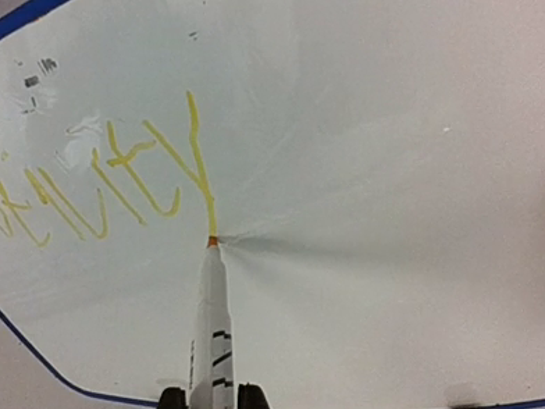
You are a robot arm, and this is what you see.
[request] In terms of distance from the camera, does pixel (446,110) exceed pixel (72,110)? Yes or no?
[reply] No
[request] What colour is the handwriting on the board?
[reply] Yellow.
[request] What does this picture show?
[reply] It shows a gripper-held marker writing letters on a whiteboard-like surface.
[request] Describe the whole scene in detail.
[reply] A gripper holds a white marker with its tip against a pale whiteboard-like surface. Handwritten letters run across the left side of the surface, with the marker at the end of the last stroke. Blue lines cross the corners and bottom edge, and there are a few dark smudges.
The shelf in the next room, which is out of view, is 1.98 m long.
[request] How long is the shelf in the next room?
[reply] 1.98 m
